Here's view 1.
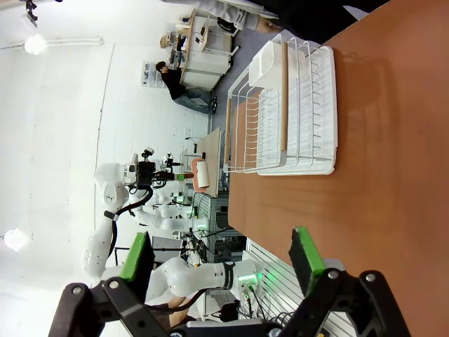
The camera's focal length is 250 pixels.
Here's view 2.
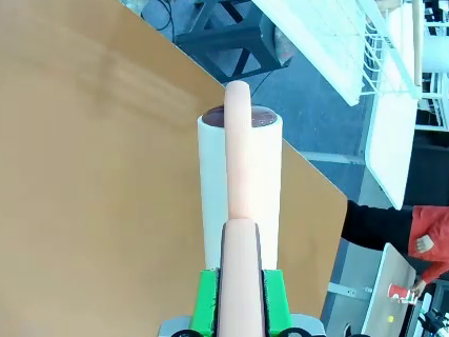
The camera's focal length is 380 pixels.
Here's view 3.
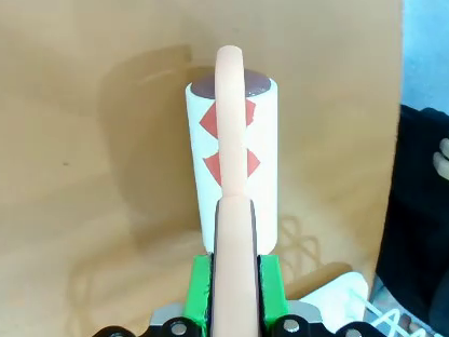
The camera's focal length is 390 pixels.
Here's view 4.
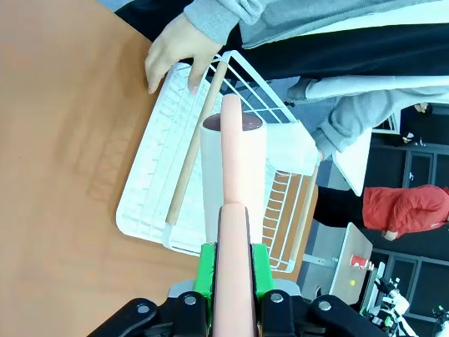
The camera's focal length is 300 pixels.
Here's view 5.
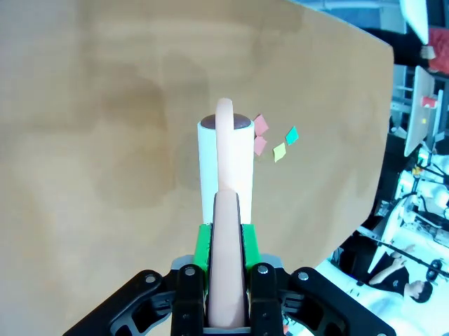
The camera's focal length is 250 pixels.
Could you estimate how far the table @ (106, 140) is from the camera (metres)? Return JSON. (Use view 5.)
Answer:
{"answer_m": 0.20}
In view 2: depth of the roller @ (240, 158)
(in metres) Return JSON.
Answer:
{"answer_m": 0.15}
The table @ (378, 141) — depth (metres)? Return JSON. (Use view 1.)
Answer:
{"answer_m": 0.41}
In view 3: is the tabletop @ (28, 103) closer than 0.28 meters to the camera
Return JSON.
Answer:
{"answer": true}
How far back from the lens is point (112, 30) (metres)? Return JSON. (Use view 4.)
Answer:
{"answer_m": 0.41}
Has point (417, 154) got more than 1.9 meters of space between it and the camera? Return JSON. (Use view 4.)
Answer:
{"answer": true}
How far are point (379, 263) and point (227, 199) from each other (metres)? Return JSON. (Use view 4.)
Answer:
{"answer_m": 4.76}
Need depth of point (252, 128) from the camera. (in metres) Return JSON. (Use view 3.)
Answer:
{"answer_m": 0.16}
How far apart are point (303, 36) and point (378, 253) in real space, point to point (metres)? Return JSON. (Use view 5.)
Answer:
{"answer_m": 2.11}
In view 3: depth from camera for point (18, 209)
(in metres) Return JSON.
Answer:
{"answer_m": 0.19}
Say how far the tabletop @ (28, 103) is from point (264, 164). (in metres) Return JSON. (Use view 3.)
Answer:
{"answer_m": 0.12}
